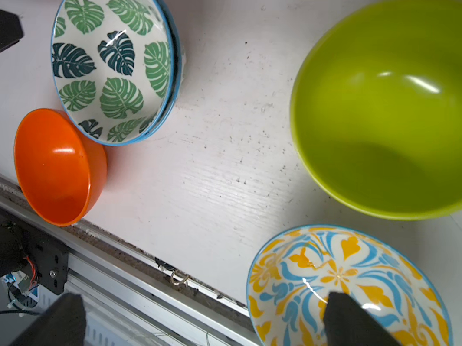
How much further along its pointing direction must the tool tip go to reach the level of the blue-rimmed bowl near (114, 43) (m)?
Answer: around 0.209 meters
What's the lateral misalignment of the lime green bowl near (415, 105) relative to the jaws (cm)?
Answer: 13.5 centimeters right
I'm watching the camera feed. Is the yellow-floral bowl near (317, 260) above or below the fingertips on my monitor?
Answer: above
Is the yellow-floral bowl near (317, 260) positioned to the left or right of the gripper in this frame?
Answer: right
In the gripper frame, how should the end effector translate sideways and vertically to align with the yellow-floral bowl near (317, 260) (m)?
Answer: 0.091 meters right; 0.097 meters down
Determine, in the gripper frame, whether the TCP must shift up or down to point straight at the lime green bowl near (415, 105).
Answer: up
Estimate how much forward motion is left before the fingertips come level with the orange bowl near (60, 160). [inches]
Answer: around 8.4 inches
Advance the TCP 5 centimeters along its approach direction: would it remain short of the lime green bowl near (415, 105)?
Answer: yes
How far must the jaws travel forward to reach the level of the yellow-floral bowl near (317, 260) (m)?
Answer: around 0.110 meters
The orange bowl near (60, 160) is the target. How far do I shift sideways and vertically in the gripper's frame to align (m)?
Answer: 0.159 meters left; 0.071 meters down
